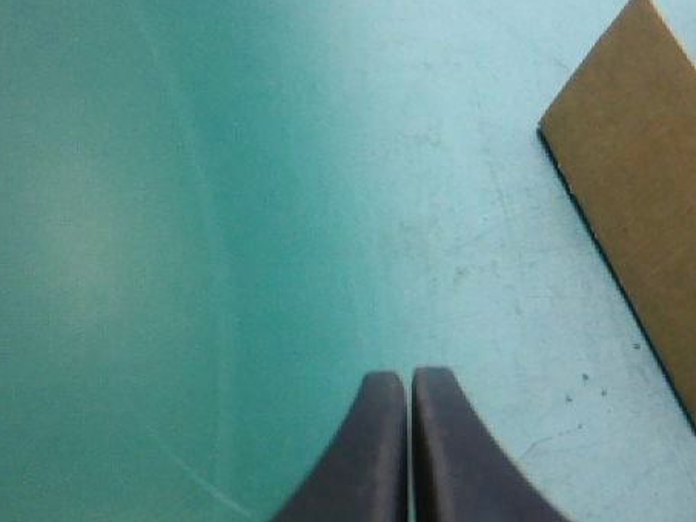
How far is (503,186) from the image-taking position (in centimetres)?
41.1

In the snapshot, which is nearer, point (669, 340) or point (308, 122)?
point (669, 340)

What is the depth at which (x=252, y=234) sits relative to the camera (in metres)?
0.41

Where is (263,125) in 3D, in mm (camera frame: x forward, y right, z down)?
(443, -49, -79)

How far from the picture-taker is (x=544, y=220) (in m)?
0.40

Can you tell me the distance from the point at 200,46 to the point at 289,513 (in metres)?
0.43

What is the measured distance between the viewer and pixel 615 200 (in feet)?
1.20

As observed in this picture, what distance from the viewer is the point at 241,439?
37.2 cm

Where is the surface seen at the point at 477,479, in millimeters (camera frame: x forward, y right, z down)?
(84, 14, 24)

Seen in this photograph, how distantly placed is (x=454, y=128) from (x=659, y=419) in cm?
19.0

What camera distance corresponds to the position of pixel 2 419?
0.39 metres

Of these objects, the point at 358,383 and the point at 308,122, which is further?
the point at 308,122

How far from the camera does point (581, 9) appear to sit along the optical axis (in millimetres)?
454

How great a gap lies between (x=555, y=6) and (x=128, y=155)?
0.27m

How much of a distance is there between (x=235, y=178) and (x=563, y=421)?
218mm

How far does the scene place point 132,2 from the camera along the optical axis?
1.612 feet

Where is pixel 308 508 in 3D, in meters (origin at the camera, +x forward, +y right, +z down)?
(0.080, -0.004, 0.026)

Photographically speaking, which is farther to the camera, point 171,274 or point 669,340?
point 171,274

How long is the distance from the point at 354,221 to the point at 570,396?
0.14 m

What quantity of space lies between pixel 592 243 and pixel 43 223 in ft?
0.98

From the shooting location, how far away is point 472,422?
97 mm
